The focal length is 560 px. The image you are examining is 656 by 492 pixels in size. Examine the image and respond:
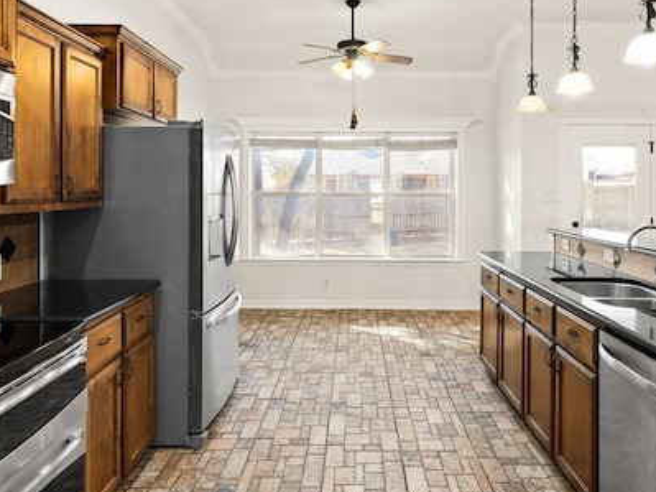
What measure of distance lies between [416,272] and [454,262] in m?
0.48

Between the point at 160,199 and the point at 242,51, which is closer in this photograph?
the point at 160,199

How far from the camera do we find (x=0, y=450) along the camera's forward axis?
5.51 ft

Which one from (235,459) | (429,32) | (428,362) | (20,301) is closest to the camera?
(20,301)

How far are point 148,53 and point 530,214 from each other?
3891mm

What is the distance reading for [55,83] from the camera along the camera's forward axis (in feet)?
8.53

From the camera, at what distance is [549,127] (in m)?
5.50

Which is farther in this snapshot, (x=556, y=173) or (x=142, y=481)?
(x=556, y=173)

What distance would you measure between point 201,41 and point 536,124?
146 inches

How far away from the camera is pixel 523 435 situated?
3.29m

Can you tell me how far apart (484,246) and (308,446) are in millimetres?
4266

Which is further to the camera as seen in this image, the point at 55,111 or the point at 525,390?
the point at 525,390

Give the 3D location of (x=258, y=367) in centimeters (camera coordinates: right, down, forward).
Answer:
(-56, 99, 466)

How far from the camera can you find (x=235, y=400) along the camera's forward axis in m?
3.94

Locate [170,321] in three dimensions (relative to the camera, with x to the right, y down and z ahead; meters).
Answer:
(-0.87, 0.41, 3.16)

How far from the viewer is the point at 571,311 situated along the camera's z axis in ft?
8.22

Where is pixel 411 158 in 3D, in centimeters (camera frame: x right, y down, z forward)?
(106, -110, 689)

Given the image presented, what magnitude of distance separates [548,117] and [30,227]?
4697 mm

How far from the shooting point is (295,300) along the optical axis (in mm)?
7045

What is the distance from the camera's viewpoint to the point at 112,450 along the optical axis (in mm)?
2615

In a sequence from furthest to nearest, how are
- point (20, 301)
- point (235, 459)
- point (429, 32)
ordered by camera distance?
point (429, 32), point (235, 459), point (20, 301)

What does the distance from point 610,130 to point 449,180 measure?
78.0 inches

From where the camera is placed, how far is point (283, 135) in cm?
692
